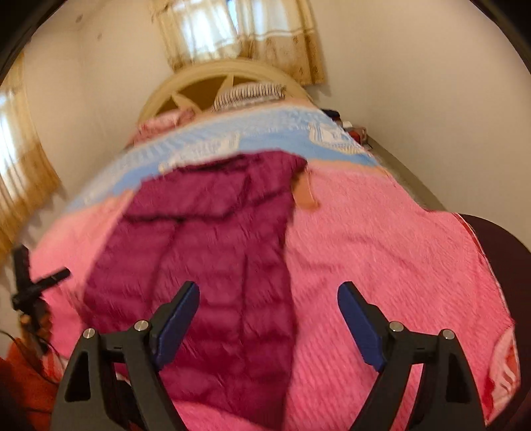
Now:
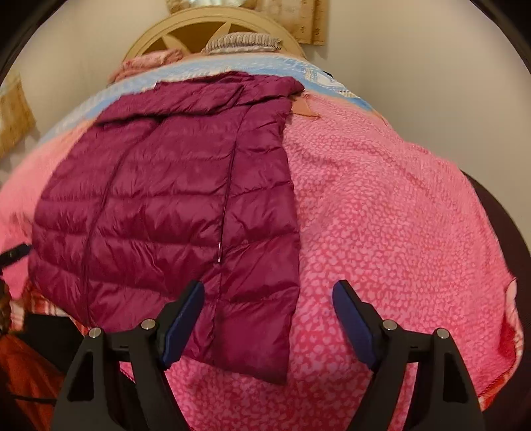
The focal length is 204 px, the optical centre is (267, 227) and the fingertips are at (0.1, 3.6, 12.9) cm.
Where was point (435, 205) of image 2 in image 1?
[423, 282]
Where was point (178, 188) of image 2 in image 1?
[206, 300]
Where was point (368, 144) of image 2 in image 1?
[361, 233]
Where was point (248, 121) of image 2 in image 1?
[255, 231]
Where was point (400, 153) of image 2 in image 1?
[395, 229]
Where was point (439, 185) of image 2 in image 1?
[432, 256]
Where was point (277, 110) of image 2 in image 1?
[278, 216]
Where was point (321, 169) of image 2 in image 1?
[316, 274]
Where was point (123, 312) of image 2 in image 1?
[177, 384]
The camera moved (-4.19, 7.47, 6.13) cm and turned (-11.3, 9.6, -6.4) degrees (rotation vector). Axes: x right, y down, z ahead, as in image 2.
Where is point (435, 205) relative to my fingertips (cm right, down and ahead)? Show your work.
Same point in image 1: (423, 282)
Lens distortion: too large to triangulate
Estimated depth ≈ 18.0 cm
Right of the camera ≈ 19.9 cm
Down from the camera ≈ -2.6 cm
From the fingertips = (right, down, depth) - fingertips = (19.9, -2.6, 18.0) - (0.1, 3.6, 12.9) = (19.8, -6.2, 5.1) cm
Between the fingers? no
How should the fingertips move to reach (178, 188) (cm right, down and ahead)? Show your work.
Same point in image 1: (206, 300)
Lens distortion: too large to triangulate
Estimated depth ≈ 18.4 cm
Right of the camera ≈ -8.8 cm
Down from the camera ≈ -3.9 cm
From the fingertips = (right, down, depth) - fingertips = (-8.8, -3.9, 18.4) - (0.1, 3.6, 12.9) = (-8.9, -7.5, 5.5) cm
Between the fingers? no
